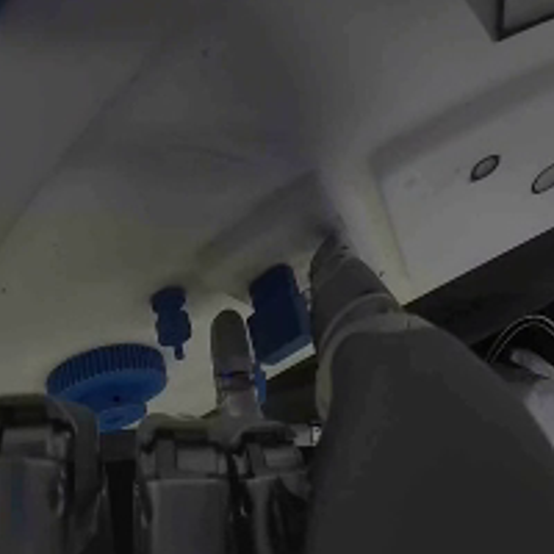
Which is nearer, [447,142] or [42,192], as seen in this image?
[42,192]

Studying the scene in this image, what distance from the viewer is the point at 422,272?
208 mm

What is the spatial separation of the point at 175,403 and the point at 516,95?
0.249m

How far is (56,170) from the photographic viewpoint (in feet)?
0.272

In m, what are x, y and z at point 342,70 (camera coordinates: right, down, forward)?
(0.015, -0.043, 0.091)

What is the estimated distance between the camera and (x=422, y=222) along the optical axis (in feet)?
0.506

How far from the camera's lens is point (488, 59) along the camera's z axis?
0.095m

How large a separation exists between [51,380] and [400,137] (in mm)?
170

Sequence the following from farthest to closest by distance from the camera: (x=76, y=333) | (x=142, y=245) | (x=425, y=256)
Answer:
(x=425, y=256) → (x=76, y=333) → (x=142, y=245)

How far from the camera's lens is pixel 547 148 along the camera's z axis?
0.421 ft

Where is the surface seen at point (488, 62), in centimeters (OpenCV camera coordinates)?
(6.1, -5.5, 9.6)

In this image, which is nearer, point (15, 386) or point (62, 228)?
point (62, 228)

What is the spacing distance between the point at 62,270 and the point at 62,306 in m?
0.020

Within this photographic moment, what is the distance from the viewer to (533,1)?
5.7 centimetres

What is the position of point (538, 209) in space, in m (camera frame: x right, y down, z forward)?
(0.147, -0.038, 0.180)

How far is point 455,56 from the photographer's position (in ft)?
0.305

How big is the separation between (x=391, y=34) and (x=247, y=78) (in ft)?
0.118

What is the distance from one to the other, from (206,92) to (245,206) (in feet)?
0.136

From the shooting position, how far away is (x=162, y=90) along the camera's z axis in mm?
80

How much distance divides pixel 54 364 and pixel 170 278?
0.069 meters

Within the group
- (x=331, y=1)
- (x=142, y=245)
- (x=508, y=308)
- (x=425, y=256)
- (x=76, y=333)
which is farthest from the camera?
(x=508, y=308)

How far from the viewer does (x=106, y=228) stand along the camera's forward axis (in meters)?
0.106

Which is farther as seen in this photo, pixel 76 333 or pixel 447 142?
pixel 76 333
